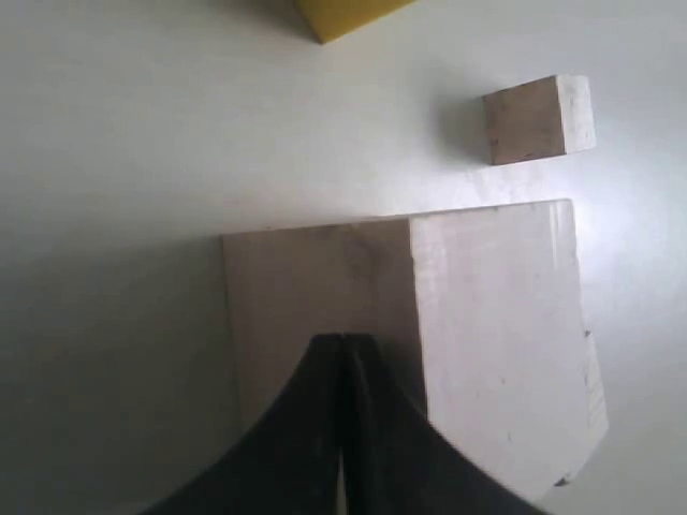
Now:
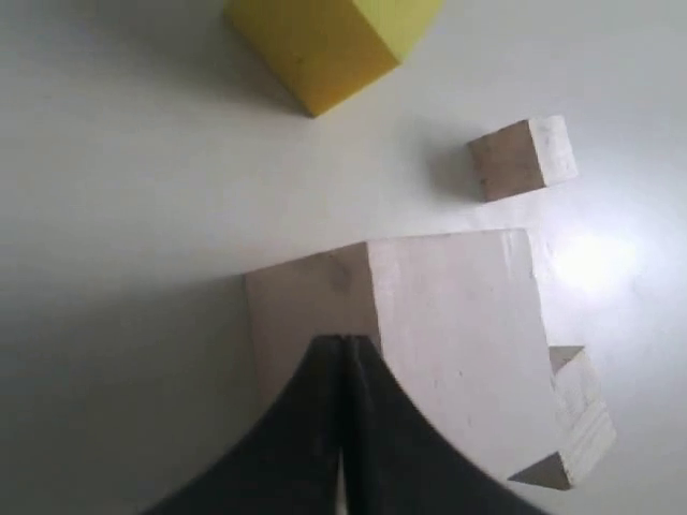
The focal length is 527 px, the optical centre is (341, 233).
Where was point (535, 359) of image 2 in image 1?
[571, 361]
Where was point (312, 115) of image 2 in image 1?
[321, 40]
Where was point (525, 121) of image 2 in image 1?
[552, 78]
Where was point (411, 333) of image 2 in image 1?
[453, 334]
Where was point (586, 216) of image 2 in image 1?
[586, 187]
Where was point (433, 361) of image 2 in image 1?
[473, 368]
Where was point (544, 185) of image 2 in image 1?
[564, 152]
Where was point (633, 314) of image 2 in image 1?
[618, 293]
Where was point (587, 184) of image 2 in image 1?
[590, 153]
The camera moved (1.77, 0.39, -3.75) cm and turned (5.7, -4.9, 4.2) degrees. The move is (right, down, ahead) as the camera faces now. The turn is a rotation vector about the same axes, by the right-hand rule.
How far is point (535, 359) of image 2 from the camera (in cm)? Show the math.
Match in image 1: (571, 361)
Lens distortion: small
Without the rotation = (571, 361) rotated by (-5.7, 4.9, -4.2) degrees = (646, 405)
Disparity in x = 646 - 535 = 111 px
Pixels from centre = 646 - 341 = 305 px
Depth = (focal length * move right - pixels from centre * move ahead) / disparity = (527 * 1.77 - 305 * (-3.75)) / 111 = (932.79 - (-1143.75)) / 111 = 2076.54 / 111 = 18.7 cm
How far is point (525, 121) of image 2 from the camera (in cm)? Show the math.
Match in image 1: (552, 78)
Lens distortion: small
Without the rotation = (552, 78) rotated by (-5.7, 4.9, -4.2) degrees = (590, 112)
Disparity in x = 590 - 525 = 65 px
Pixels from centre = 590 - 341 = 249 px
Depth = (focal length * move right - pixels from centre * move ahead) / disparity = (527 * 1.77 - 249 * (-3.75)) / 65 = (932.79 - (-933.75)) / 65 = 1866.54 / 65 = 28.7 cm
